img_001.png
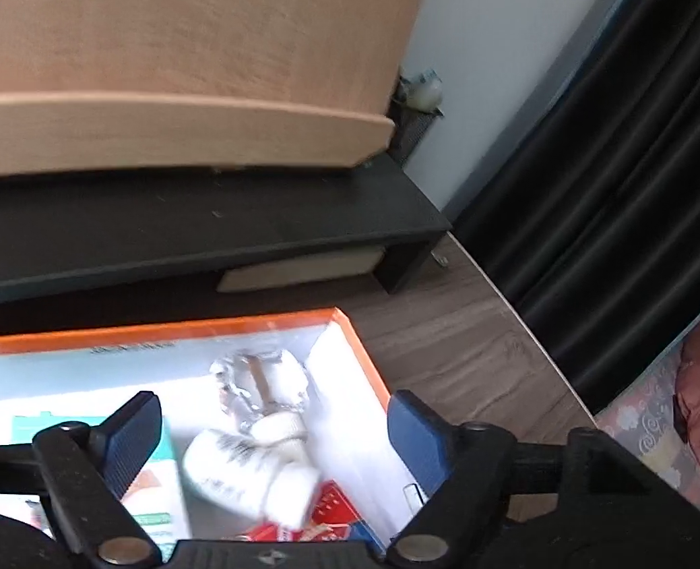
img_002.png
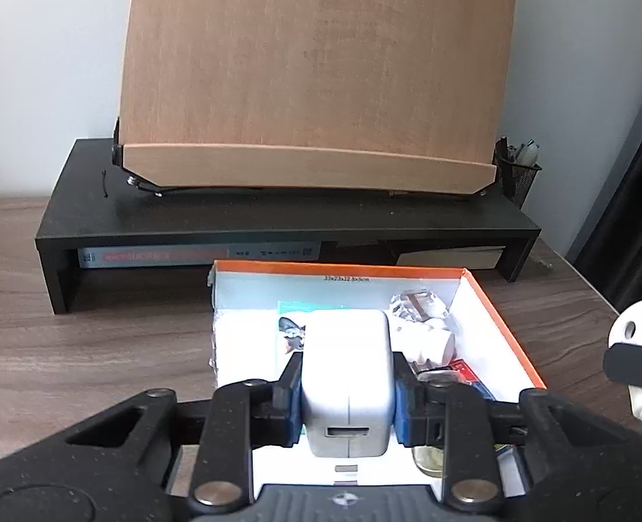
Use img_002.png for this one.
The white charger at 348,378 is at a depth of 0.124 m.
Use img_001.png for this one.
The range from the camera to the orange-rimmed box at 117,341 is 0.206 m.
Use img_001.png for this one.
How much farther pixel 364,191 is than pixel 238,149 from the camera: 0.074 m.
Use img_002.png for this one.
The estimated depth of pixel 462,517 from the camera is 0.053 m.
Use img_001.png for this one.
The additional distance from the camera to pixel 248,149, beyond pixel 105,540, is 0.211 m.
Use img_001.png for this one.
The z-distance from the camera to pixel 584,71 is 0.658 m.
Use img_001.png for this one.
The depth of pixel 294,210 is 0.284 m.
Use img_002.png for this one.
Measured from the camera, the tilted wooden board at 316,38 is 0.354 m away.
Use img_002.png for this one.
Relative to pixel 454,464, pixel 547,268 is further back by 0.470 m.
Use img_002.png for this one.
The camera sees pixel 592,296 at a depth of 0.502 m.
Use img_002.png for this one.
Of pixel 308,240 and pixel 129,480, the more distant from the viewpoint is pixel 308,240.
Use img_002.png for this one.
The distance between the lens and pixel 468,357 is 0.370 m.
